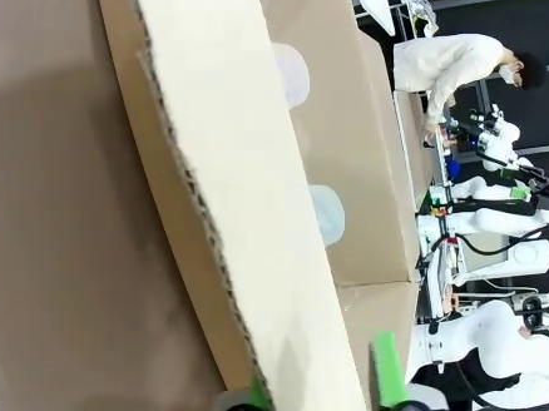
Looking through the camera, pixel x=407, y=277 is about 52 cm away.
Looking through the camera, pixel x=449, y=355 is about 110 cm away.
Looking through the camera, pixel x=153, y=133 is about 26 cm away.
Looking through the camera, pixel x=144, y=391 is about 23 cm away.
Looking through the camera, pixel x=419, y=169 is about 245 cm away.
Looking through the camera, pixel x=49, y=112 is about 21 cm away.
